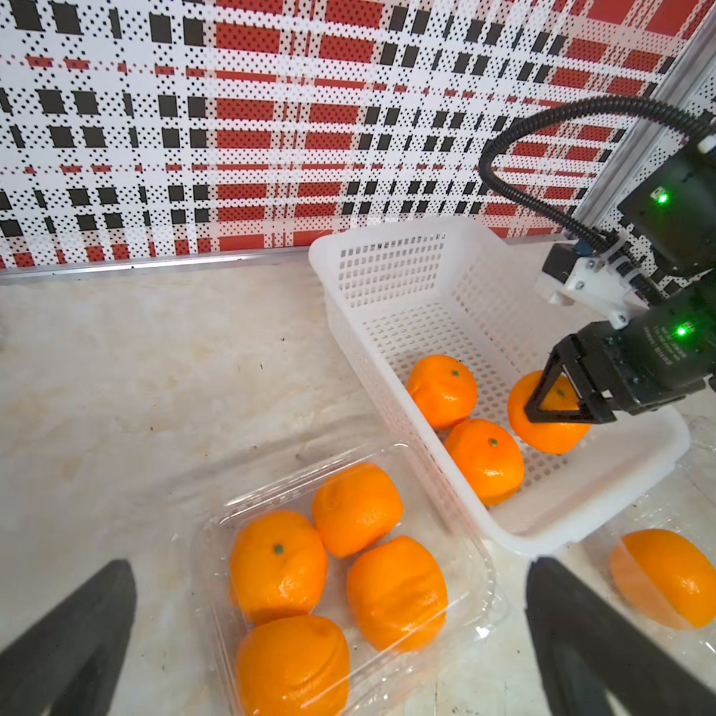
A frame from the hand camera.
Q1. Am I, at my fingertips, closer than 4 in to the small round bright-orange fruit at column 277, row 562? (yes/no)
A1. no

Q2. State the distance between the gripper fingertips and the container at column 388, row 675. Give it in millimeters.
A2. Around 279 mm to the container at column 388, row 675.

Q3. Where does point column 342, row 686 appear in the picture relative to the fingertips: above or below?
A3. In the picture, point column 342, row 686 is below the fingertips.

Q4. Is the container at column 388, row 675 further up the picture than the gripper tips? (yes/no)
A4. No.

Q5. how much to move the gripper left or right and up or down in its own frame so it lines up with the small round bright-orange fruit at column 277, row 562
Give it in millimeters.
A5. It's 36 mm left and 164 mm down.

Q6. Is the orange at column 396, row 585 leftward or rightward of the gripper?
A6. Right for the orange at column 396, row 585.

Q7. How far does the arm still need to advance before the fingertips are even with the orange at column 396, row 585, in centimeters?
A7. Around 13 cm forward.

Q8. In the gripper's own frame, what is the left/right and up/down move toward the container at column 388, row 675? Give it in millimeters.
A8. You'd move 45 mm right and 254 mm down.

